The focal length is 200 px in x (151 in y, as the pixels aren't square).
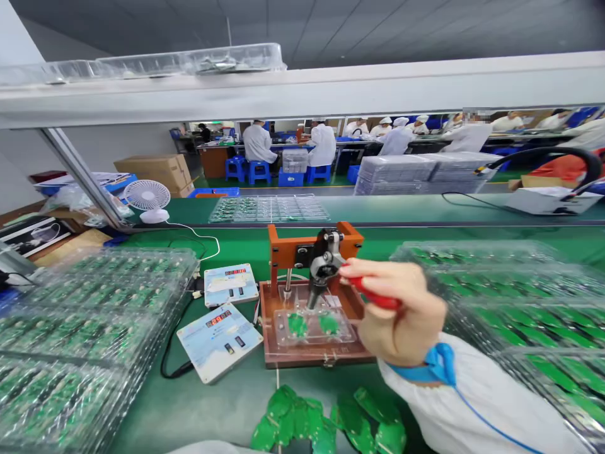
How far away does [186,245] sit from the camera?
0.799 m

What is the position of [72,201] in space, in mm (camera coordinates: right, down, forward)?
(-896, -133, 600)

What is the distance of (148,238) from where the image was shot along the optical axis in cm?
72.7

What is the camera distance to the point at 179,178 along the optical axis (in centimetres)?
185.7

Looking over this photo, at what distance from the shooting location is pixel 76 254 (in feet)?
1.378

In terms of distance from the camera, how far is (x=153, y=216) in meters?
0.735

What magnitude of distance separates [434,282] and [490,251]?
24.5 cm

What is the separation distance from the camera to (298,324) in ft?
1.141

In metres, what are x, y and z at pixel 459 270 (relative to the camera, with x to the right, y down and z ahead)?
(0.339, 0.129, 0.527)

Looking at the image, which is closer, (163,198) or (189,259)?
(189,259)

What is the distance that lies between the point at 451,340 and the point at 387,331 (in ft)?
0.394

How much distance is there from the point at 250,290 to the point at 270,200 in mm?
683

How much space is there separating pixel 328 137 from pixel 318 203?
2.817 meters

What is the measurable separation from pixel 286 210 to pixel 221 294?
1.911ft

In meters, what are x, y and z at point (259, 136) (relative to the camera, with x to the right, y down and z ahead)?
(-0.653, -1.830, 2.922)

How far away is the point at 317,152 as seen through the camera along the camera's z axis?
3318 millimetres

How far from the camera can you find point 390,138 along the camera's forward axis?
145.98 inches

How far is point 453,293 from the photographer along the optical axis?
18.14 inches

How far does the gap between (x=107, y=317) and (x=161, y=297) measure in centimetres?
9.8
